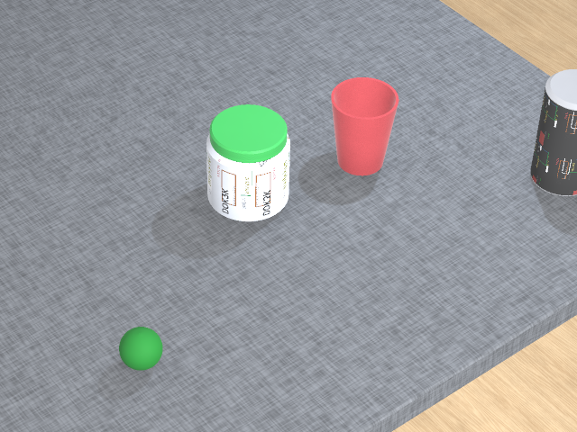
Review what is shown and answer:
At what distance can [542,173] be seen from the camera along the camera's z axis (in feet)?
5.015

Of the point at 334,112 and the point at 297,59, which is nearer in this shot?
the point at 334,112

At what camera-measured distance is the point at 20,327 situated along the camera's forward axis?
1.388 meters

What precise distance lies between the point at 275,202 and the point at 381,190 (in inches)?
4.81

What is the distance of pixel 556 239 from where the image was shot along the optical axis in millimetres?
1491

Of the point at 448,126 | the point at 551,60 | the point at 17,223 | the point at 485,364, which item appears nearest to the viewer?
the point at 485,364

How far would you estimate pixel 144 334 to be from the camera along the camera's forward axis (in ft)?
4.369

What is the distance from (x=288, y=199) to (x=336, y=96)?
0.118 metres

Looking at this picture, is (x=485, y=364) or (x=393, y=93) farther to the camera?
(x=393, y=93)

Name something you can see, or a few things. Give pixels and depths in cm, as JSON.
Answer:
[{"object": "jar", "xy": [248, 163], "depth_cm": 144.5}]

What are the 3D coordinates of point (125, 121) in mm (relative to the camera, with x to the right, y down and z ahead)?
(-178, -103, 1613)

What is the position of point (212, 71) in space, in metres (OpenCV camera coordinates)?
(-0.087, -0.165, 1.682)

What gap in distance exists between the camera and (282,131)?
1.458 metres

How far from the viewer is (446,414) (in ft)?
7.582

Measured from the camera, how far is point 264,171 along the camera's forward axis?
1.451 meters

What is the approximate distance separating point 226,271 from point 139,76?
32.7 cm

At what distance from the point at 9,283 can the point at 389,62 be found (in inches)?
20.90

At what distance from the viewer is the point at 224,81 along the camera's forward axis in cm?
166.9
